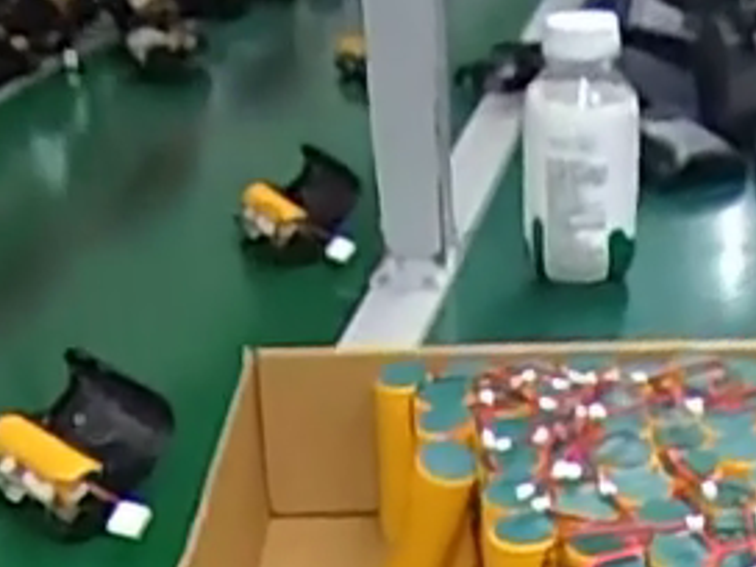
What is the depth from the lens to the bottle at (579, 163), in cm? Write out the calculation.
Opposite edges: (581, 9), (579, 284)
Real size across the view ≈ 14.7 cm
Apparent size = √((581 − 579)² + (284 − 9)²) = 275 px
Focal length ≈ 1550 px
Depth = focal length × real size ÷ apparent size = 1550 × 14.7 ÷ 275 = 82.9 cm
